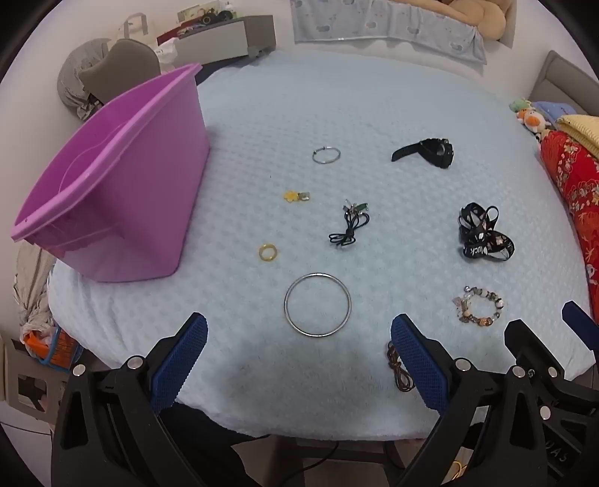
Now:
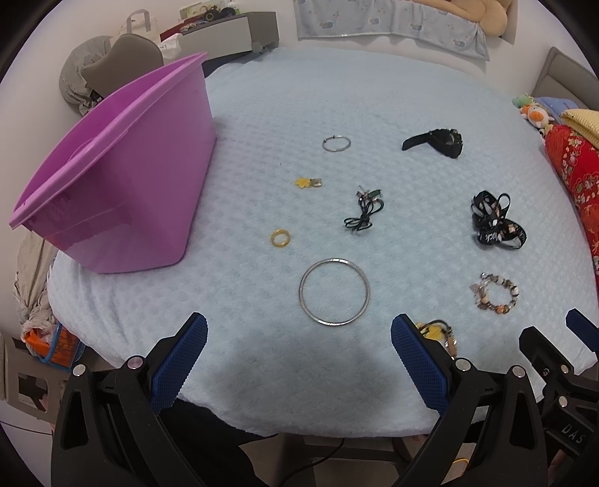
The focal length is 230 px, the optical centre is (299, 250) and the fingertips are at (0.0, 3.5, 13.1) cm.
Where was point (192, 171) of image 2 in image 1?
[185, 184]
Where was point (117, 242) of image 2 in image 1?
[114, 254]
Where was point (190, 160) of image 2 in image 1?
[183, 174]
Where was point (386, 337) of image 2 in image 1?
[367, 348]
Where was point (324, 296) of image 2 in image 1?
[308, 309]
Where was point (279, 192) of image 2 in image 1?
[269, 206]
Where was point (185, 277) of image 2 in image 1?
[179, 288]
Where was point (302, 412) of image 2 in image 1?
[287, 416]
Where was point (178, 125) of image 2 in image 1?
[171, 140]
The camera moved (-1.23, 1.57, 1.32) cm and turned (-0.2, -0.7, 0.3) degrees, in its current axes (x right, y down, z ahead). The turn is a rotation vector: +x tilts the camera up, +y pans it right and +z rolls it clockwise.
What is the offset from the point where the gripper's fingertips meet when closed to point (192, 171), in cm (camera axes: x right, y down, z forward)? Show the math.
Same point in image 1: (185, 184)
Lens distortion: too large to triangulate
Depth ≈ 27.9 cm
Right of the camera ≈ -14.8 cm
Down from the camera ≈ -10.9 cm
From the fingertips = (right, down, depth) − fingertips = (-14.8, -10.9, 27.9) − (0.0, 3.5, 13.1) = (-14.8, -14.4, 14.8) cm
Between the fingers? no
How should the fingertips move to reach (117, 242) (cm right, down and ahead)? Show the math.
Same point in image 1: (114, 254)
Lens distortion: too large to triangulate
Depth ≈ 19.3 cm
Right of the camera ≈ -19.9 cm
Down from the camera ≈ -0.9 cm
From the fingertips = (right, down, depth) − fingertips = (-19.9, -0.9, 19.3) − (0.0, 3.5, 13.1) = (-19.9, -4.4, 6.2) cm
Between the fingers? no
